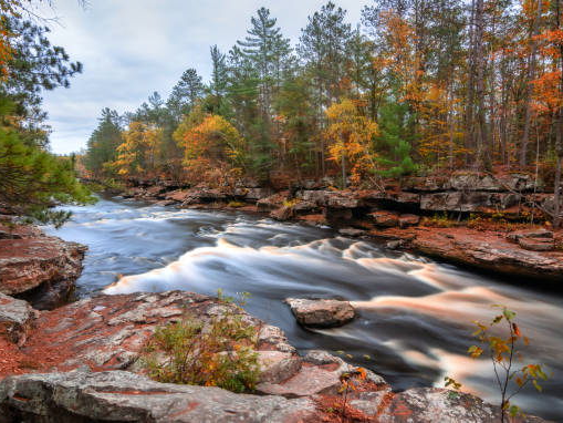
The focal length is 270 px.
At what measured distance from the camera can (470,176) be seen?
1263cm

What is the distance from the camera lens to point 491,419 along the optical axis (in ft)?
8.55

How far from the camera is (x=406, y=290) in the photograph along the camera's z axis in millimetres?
8225

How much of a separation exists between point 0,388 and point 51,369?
1.56 metres

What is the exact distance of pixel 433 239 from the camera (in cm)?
1096

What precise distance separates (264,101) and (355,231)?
20.1 metres

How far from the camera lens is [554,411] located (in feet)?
13.5

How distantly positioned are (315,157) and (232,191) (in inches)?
332

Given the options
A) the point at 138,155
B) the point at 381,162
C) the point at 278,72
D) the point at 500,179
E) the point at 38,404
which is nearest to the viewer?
the point at 38,404

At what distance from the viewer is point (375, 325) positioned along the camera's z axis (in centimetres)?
619

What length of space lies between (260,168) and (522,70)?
19570 millimetres

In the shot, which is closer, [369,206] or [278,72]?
[369,206]

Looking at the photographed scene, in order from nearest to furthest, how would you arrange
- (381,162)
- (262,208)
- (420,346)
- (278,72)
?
(420,346) < (381,162) < (262,208) < (278,72)

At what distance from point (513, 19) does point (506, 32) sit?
0.79 meters

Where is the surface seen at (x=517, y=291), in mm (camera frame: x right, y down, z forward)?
(6850, 2333, 8094)

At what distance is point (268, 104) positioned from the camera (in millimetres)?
28161

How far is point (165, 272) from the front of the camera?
884 cm

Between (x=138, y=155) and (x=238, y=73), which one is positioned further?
(x=138, y=155)

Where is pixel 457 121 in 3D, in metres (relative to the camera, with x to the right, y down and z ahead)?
(13.63, -7.03, 21.43)

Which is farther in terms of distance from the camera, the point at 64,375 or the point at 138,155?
the point at 138,155

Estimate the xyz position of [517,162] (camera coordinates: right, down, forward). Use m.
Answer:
(14.67, -3.09, 17.32)

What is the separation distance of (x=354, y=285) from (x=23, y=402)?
7.98m

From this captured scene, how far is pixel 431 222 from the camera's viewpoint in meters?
13.1
